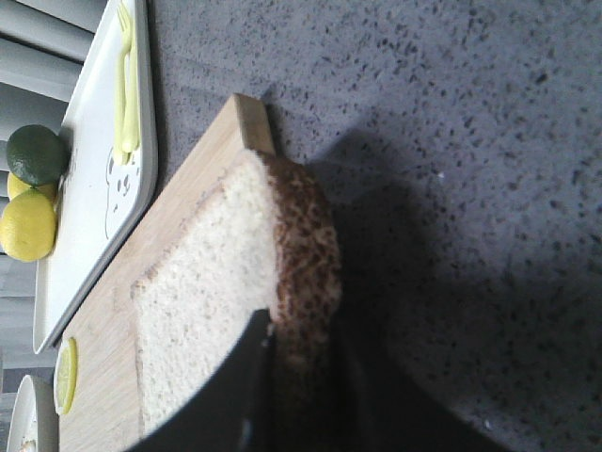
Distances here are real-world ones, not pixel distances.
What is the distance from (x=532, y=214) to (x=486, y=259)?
0.02m

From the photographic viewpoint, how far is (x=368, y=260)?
0.15 meters

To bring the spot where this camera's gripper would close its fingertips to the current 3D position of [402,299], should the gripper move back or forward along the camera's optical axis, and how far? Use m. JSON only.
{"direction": "forward", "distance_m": 0.023}

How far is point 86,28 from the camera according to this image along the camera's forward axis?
559 mm

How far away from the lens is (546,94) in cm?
11.4

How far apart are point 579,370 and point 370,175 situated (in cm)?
8.2

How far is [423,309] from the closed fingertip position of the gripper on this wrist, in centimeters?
3.7

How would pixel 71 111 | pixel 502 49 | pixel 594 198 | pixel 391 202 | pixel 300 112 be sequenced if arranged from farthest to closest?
pixel 71 111 > pixel 300 112 > pixel 391 202 > pixel 502 49 > pixel 594 198

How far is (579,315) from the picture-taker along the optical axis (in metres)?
0.10

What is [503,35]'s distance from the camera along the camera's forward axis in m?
0.12

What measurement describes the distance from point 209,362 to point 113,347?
0.18 meters

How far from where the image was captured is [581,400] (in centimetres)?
9.8

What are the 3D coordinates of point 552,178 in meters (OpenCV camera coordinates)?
(0.060, -0.009, 0.110)

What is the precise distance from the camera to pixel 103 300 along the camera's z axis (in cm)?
33.0

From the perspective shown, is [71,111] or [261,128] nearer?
[261,128]

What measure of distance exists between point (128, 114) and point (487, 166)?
31.1 cm

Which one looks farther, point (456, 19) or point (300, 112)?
point (300, 112)

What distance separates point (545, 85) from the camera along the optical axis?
0.11 meters

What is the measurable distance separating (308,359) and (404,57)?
104mm

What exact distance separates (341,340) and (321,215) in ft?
0.10

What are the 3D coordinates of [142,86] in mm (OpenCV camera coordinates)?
(-114, -94, 341)

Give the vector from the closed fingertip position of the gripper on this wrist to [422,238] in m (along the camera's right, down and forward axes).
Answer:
(0.034, -0.025, 0.020)

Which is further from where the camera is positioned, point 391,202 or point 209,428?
point 391,202

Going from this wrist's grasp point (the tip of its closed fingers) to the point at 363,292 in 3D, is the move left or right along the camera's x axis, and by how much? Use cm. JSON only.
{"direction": "right", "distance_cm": 1.9}

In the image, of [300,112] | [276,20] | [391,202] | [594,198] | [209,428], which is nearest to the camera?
[209,428]

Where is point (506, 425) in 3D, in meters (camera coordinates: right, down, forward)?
(0.049, 0.049, 0.110)

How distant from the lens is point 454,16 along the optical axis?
0.14m
